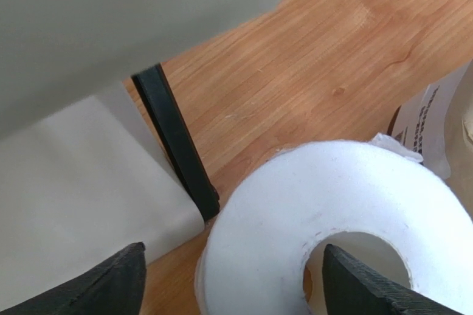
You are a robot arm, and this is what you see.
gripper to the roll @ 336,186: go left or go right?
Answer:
right
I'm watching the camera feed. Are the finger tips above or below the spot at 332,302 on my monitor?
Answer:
above
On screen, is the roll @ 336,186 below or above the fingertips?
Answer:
above
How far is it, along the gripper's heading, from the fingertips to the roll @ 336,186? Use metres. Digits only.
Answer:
0.016
